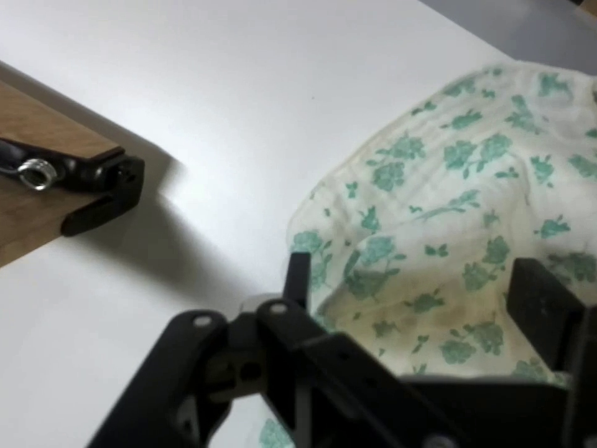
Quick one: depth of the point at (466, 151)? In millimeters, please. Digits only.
185
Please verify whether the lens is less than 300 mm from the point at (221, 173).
Yes
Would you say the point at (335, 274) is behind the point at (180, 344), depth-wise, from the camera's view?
Yes
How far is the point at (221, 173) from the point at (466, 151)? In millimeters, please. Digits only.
108
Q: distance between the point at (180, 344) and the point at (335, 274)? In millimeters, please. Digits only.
96
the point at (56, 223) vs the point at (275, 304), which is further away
point at (56, 223)
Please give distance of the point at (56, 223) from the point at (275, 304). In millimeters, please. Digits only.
103
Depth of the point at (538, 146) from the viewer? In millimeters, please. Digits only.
179
